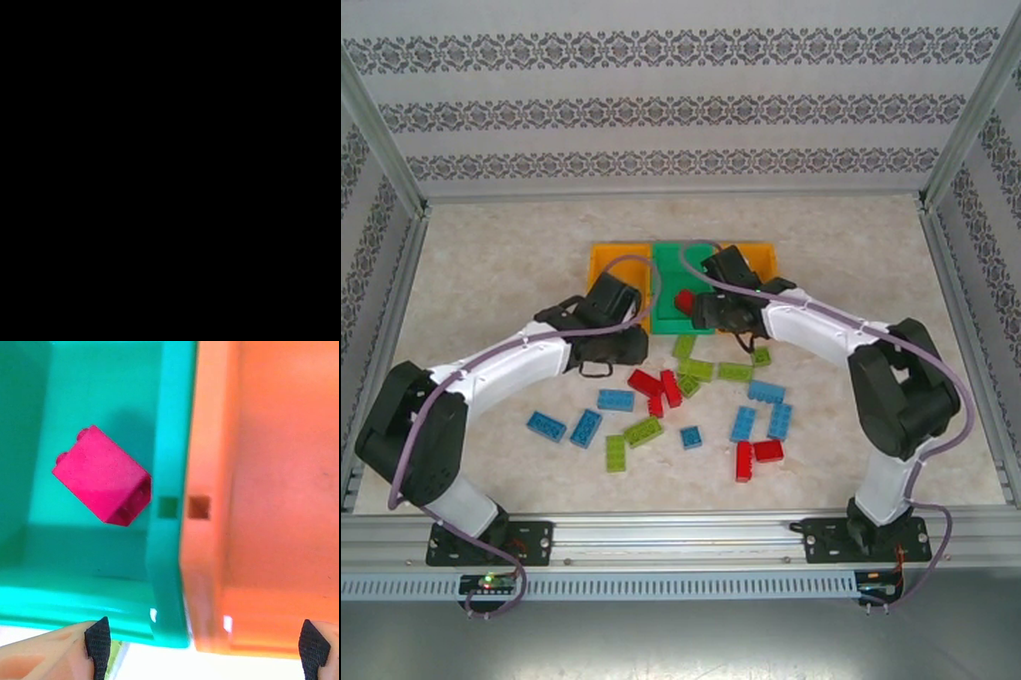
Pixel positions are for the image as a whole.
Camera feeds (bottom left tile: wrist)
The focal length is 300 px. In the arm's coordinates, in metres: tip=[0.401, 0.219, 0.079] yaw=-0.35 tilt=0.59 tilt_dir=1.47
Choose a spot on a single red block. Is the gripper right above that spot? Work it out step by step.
Single red block: at (102, 486)
Where the gripper would land: (210, 625)
Offset right in the picture ≈ -0.053 m
Offset up in the picture ≈ 0.058 m
Picture right, in the arm's axes = (cos(yaw), sin(yaw)) = (cos(-0.35), sin(-0.35)) = (0.939, -0.343)
Picture up, in the arm's axes = (-sin(yaw), cos(yaw)) = (0.343, 0.939)
Move = offset right * picture right + offset up * picture up = -0.053 * (0.939, -0.343) + 0.058 * (0.343, 0.939) = (-0.030, 0.073) m
Target = tip + move = (0.401, 0.219) + (-0.030, 0.073) = (0.371, 0.292) m
Distance to move = sqrt((-0.030)^2 + 0.073^2) = 0.079 m
Lined up (within 0.02 m)? 0.079 >= 0.02, so no
